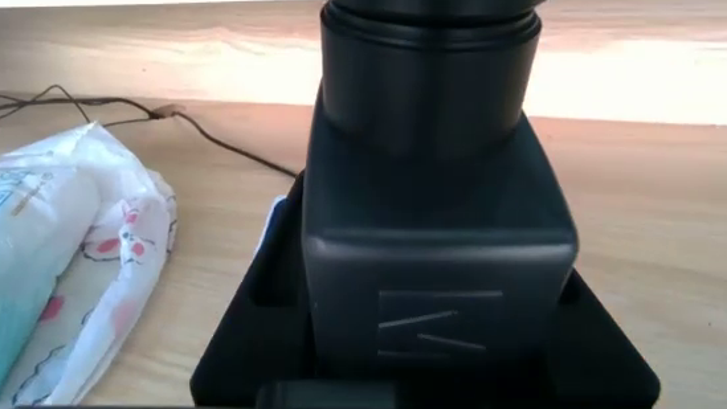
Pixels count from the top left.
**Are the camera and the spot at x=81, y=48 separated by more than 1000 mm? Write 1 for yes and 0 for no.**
0

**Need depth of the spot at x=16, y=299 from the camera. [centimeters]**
roughly 29.7 cm

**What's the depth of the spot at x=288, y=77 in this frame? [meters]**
roughly 0.566 m

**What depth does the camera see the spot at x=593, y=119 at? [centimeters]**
roughly 48.8 cm

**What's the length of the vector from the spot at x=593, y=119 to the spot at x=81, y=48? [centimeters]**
roughly 70.0 cm

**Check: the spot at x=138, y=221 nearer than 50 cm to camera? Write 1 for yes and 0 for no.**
1

